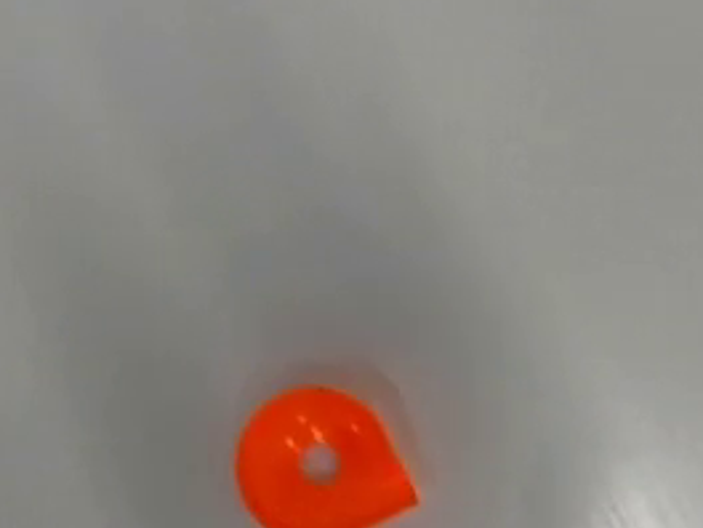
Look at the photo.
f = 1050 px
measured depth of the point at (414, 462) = 323mm
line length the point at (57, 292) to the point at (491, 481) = 152mm
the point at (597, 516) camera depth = 313mm
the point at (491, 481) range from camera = 319mm
